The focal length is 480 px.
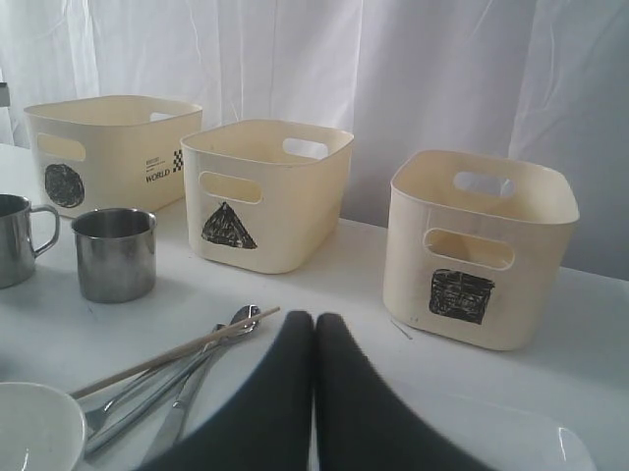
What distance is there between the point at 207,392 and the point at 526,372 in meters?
0.290

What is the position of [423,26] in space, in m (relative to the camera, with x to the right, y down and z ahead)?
(0.156, -0.271, 0.695)

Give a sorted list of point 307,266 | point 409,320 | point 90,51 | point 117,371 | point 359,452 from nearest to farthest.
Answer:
point 359,452, point 117,371, point 409,320, point 307,266, point 90,51

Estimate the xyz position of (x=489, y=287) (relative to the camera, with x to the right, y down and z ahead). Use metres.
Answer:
(0.161, 0.065, 0.444)

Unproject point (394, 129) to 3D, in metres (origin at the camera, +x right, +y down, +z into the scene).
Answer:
(0.128, -0.138, 0.766)

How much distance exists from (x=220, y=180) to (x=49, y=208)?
0.869 ft

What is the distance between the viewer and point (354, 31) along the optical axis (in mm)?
735

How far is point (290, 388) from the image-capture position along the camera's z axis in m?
0.081

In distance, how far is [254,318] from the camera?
476 mm

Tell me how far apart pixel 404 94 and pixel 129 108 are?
0.444m

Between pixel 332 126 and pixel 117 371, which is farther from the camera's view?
pixel 332 126

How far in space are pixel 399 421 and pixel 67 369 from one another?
42.8 centimetres

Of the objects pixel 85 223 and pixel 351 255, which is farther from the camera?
pixel 351 255

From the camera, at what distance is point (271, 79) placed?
0.817 meters

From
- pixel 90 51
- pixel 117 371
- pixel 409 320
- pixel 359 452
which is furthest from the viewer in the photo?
pixel 90 51

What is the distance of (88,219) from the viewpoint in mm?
530

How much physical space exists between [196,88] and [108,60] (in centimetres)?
19.6

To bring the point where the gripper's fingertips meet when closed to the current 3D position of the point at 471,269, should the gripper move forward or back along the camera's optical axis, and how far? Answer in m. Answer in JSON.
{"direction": "forward", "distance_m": 0.321}

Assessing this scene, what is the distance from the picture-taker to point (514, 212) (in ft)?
2.075

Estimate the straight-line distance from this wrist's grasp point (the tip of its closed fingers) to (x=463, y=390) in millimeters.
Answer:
354

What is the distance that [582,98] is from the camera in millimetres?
658

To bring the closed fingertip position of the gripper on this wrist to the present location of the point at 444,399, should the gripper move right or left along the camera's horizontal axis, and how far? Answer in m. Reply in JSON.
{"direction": "right", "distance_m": 0.112}

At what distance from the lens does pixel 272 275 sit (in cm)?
59.3

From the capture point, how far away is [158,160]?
68.7 cm

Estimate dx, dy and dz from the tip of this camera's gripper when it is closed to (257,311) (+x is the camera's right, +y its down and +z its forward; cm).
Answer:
(-5.9, 7.0, 39.4)

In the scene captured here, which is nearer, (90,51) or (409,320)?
(409,320)

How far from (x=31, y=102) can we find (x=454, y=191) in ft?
2.982
